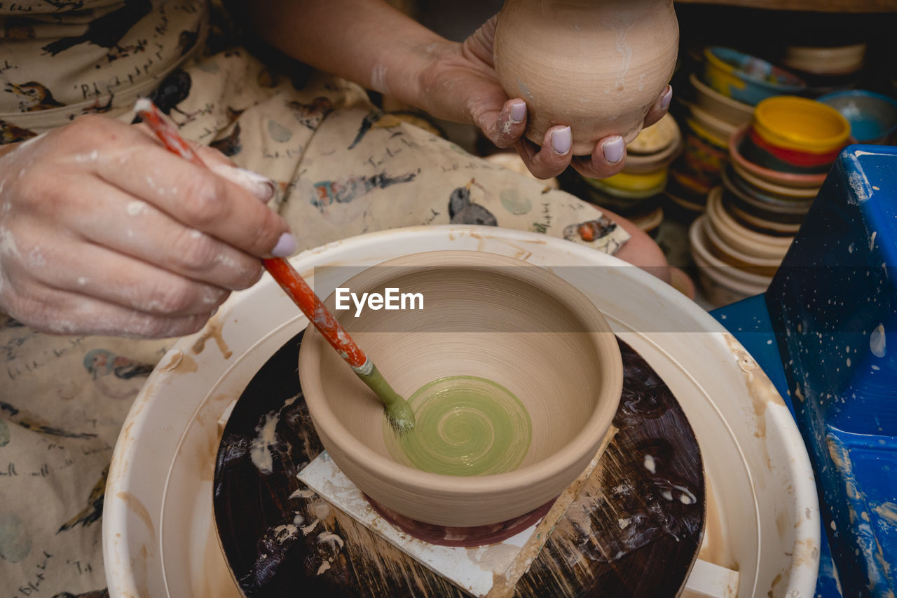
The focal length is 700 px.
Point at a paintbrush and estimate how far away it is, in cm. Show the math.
Pixel: (298, 291)
Edges: (139, 101), (413, 427)
Size in pixels = sqrt((413 - 139)**2 + (427 - 101)**2) = 426 px
Real size ~ 18.0 cm
Depth = focal length * real size / size in pixels = 700 * 18.0 / 426 = 29.6 cm
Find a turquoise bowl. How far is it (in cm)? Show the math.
Pixel: (747, 76)
Edges: (704, 64), (804, 90)
Size in pixels = sqrt((804 - 704)**2 + (90 - 64)**2) = 103 px
Real size ~ 9.8 cm
Depth = focal length * real size / size in pixels = 700 * 9.8 / 103 = 66.6 cm
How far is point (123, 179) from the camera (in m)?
0.244
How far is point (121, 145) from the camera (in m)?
0.246
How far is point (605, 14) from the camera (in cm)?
33.1
